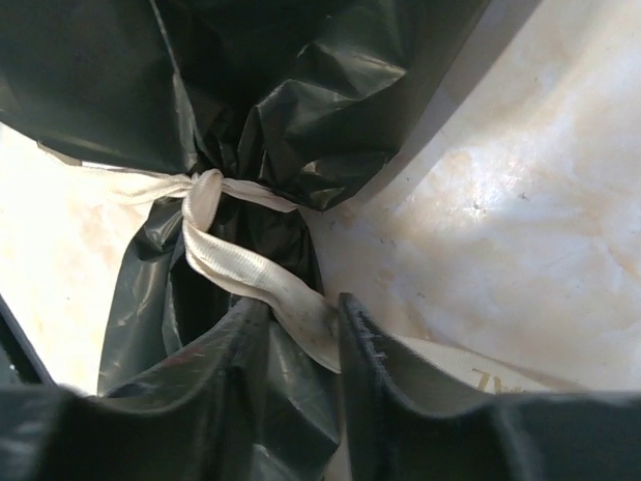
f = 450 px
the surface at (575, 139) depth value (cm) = 13.9
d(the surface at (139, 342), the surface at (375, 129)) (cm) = 11.0
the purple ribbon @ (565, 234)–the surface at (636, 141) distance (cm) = No purple ribbon in this image
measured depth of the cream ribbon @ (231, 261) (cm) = 13.3
